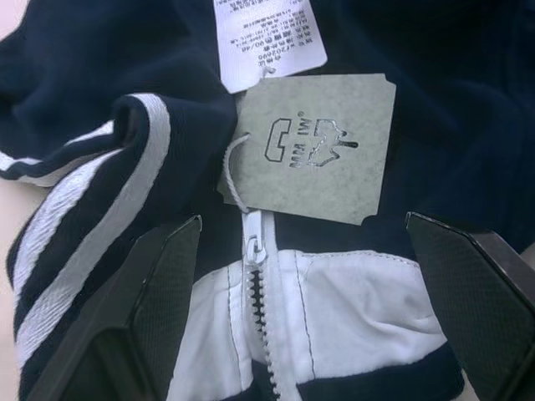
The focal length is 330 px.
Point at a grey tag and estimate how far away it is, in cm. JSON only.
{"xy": [311, 149], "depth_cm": 13.3}
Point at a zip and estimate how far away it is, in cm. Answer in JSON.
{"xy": [265, 330], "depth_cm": 11.4}
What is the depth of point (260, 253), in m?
0.123
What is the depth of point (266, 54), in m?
0.166
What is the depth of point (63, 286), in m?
0.092
